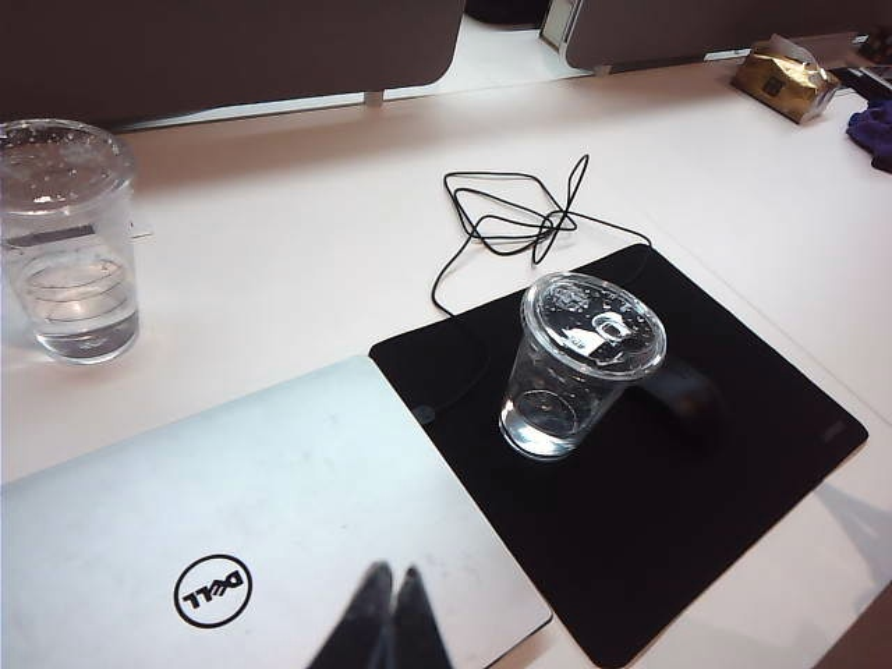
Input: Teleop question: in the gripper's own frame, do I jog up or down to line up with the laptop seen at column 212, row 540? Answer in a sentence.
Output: In the gripper's frame, the vertical direction toward the laptop seen at column 212, row 540 is down.
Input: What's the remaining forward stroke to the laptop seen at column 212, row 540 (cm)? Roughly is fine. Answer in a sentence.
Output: The gripper's remaining advance to be level with the laptop seen at column 212, row 540 is 20 centimetres.
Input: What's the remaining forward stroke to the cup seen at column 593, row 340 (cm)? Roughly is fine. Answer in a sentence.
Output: The gripper's remaining advance to be level with the cup seen at column 593, row 340 is 28 centimetres.
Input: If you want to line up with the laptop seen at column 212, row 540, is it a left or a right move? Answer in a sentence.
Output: In the photo, the laptop seen at column 212, row 540 is found to the left of the gripper.
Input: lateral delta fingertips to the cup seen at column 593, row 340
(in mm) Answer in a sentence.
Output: The horizontal offset in the image from the tool tip to the cup seen at column 593, row 340 is 91 millimetres right.
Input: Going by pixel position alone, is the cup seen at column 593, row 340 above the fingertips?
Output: Yes.
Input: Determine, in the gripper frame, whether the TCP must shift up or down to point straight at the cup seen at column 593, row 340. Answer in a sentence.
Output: For pointing at the cup seen at column 593, row 340, the required vertical shift in the gripper's frame is down.
